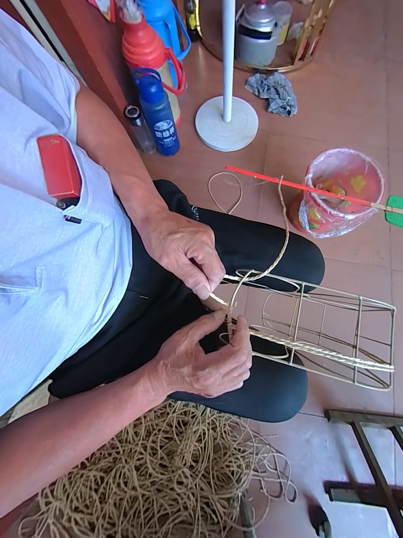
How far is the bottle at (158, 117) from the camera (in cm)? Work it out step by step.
Opposite edges: (145, 68), (169, 156)
Real size ≈ 36.0 cm
Apparent size = √((169 − 145)² + (156 − 68)²) = 91 px
Focal length ≈ 190 px
Distance = focal length × real size ÷ apparent size = 190 × 36.0 ÷ 91 = 75.2 cm
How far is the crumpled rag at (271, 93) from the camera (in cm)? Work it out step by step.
Opposite edges: (256, 73), (294, 114)
Real size ≈ 29.1 cm
Apparent size = √((294 − 256)² + (114 − 73)²) = 56 px
Distance = focal length × real size ÷ apparent size = 190 × 29.1 ÷ 56 = 98.7 cm
